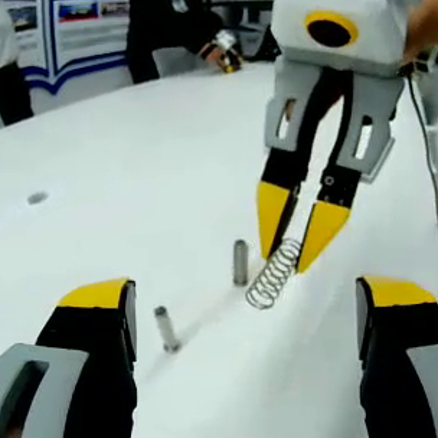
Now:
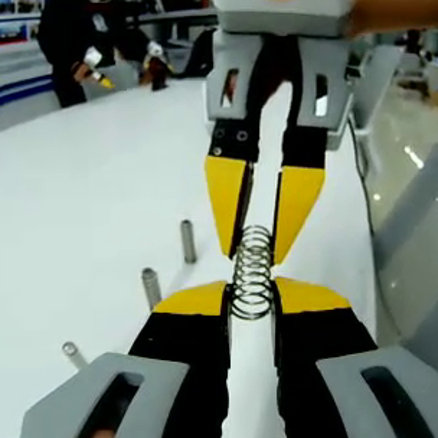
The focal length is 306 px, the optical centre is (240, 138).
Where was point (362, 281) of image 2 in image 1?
[428, 272]
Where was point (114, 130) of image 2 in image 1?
[191, 108]
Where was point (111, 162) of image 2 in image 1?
[190, 138]
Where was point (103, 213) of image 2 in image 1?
[184, 186]
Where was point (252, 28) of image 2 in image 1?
moved
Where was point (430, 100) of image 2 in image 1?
out of view
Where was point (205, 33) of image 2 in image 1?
hidden
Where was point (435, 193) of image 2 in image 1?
out of view
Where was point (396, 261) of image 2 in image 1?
out of view
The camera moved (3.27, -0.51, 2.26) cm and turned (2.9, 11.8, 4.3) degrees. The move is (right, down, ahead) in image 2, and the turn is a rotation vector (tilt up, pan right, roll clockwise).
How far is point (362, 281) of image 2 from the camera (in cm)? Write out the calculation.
Same point in image 1: (428, 272)
Lens distortion: too large to triangulate
Depth by eye ~ 30.3 cm
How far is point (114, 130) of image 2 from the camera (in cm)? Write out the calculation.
Same point in image 1: (191, 108)
Lens distortion: too large to triangulate
Depth by eye ~ 87.0 cm
